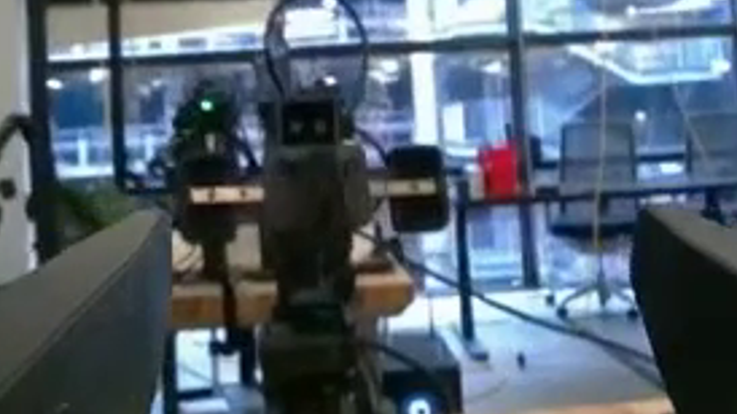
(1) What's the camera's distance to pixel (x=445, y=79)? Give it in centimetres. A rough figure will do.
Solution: ~415 centimetres.
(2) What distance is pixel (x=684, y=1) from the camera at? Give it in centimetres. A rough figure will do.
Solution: ~421 centimetres.
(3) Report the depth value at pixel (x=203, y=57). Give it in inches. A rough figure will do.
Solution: ~158 inches.
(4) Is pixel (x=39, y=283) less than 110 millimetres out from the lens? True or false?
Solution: True.
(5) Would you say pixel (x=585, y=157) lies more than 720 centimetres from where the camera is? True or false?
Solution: False.
